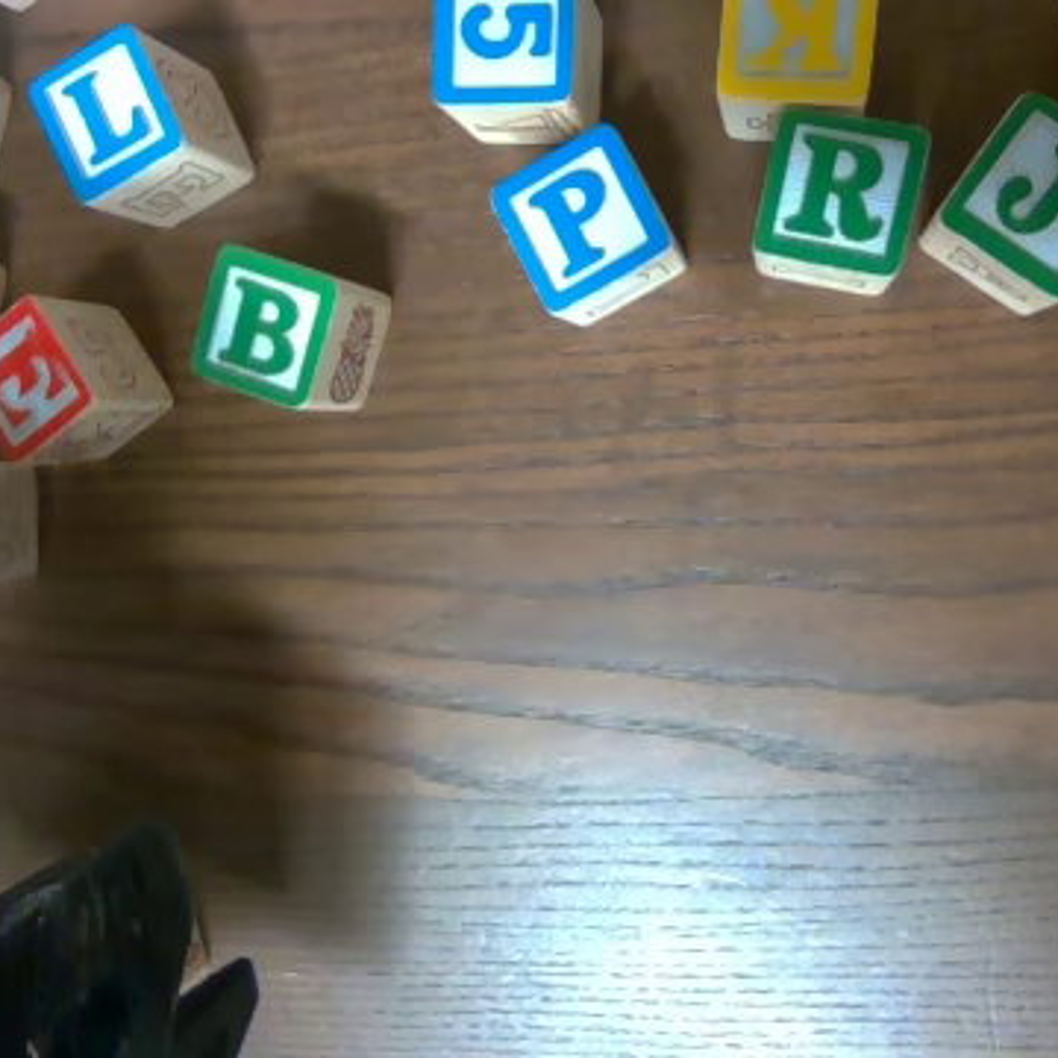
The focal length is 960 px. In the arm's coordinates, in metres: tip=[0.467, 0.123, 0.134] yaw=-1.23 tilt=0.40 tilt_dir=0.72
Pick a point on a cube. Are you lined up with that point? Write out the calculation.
Cube: pixel (1044, 201)
Spot straight below the gripper: (732, 635)
Offset right in the image ≈ 0.062 m
Offset up in the image ≈ 0.092 m
Image right, in the arm's axes = (cos(yaw), sin(yaw)) = (cos(-1.23), sin(-1.23)) = (0.334, -0.942)
Image up, in the arm's axes = (-sin(yaw), cos(yaw)) = (0.942, 0.334)
Move = offset right × image right + offset up × image up = 0.062 × (0.334, -0.942) + 0.092 × (0.942, 0.334) = (0.107, -0.028) m
Goal = tip + move = (0.467, 0.123) + (0.107, -0.028) = (0.574, 0.095) m
Distance to move = √(0.107² + (-0.028)²) = 0.111 m
Lined up (within 0.02 m)? 0.111 ≥ 0.02, so no
